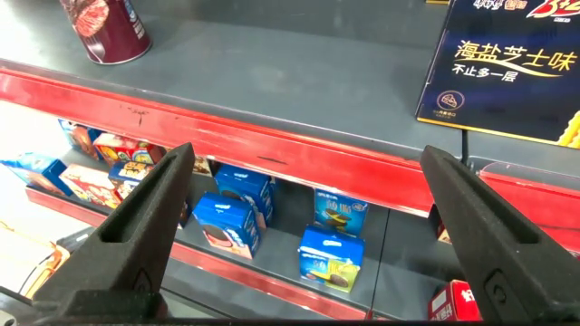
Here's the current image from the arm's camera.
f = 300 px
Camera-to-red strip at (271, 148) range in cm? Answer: 24.8
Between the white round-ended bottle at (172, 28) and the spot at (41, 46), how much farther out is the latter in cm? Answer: Not in view
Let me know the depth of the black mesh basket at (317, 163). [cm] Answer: Not found
